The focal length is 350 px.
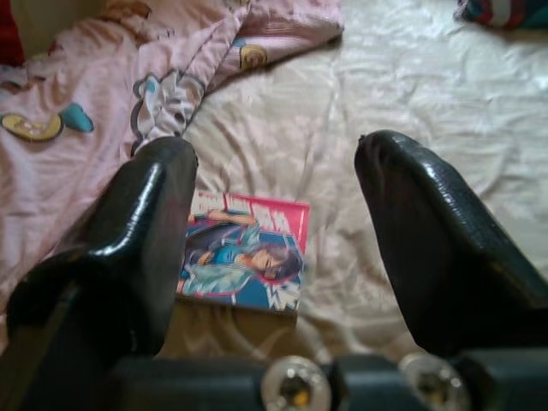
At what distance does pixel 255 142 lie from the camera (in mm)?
537

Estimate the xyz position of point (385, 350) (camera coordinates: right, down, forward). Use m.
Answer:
(0.113, 0.146, 0.336)

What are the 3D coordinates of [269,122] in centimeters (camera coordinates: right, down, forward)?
(-0.3, -13.6, 57.9)

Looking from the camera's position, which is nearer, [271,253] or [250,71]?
[271,253]

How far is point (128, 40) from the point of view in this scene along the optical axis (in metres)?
0.75

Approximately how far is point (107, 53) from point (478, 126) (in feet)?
2.40

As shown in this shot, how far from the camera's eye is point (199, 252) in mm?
384

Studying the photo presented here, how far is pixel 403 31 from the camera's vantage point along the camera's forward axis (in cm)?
88.1

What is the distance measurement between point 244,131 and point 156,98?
0.15 metres

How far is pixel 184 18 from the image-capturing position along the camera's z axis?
858 mm

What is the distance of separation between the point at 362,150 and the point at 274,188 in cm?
37.3

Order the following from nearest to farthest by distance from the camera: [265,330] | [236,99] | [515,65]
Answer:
[265,330]
[236,99]
[515,65]

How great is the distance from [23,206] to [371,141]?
1.434ft

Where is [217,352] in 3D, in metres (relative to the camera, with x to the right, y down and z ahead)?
(-0.052, 0.147, 0.337)

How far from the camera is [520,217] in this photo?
1.447 ft

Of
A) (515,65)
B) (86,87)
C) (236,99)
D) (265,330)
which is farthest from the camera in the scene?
(515,65)

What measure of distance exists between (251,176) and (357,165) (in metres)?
0.39

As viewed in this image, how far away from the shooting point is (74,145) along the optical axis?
0.46 meters

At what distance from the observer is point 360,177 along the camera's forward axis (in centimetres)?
9.9

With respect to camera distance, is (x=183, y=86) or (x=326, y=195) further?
(x=183, y=86)

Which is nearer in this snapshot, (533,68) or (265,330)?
(265,330)

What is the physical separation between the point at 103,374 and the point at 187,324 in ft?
0.99

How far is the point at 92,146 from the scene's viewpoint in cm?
46.9
